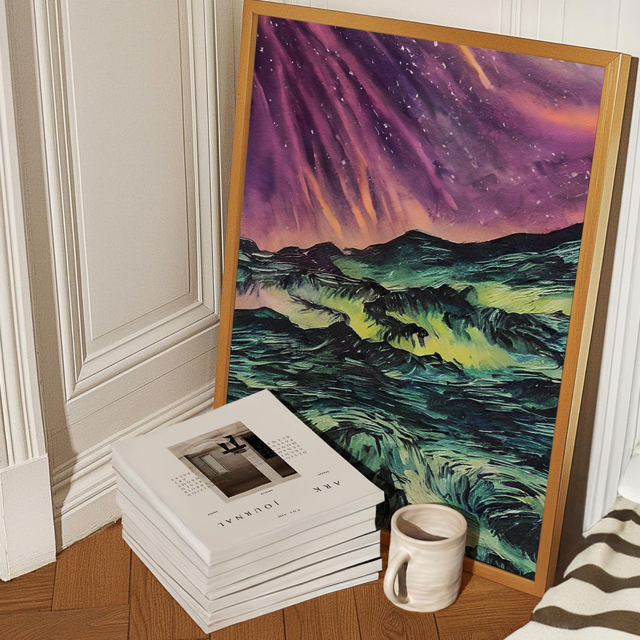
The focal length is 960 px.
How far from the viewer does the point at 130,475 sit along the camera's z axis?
144 centimetres

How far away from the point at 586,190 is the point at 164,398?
82 centimetres

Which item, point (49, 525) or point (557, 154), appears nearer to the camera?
point (557, 154)

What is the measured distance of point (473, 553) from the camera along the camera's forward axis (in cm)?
146

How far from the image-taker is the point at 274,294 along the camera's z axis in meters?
1.58

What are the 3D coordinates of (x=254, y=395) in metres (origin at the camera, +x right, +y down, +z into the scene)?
(-0.11, 0.12, 1.59)

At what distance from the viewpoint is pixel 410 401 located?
4.80 ft

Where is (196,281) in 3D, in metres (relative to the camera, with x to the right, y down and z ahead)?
(-0.22, -0.07, 1.69)

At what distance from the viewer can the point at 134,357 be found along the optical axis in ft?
5.19

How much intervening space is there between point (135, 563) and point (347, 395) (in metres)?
0.42

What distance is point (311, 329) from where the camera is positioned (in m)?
1.55

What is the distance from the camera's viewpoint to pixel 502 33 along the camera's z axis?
1.33 metres

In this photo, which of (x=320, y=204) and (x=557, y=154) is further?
(x=320, y=204)

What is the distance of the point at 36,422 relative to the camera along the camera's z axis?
1423 mm

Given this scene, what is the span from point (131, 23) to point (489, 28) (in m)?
0.53

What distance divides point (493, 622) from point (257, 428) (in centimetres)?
46

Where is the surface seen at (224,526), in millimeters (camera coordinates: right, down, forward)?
(-133, 287, 1338)

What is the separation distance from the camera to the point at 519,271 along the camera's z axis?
1.32 meters

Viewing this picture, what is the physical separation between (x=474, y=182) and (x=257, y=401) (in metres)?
0.52

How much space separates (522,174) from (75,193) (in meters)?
0.65
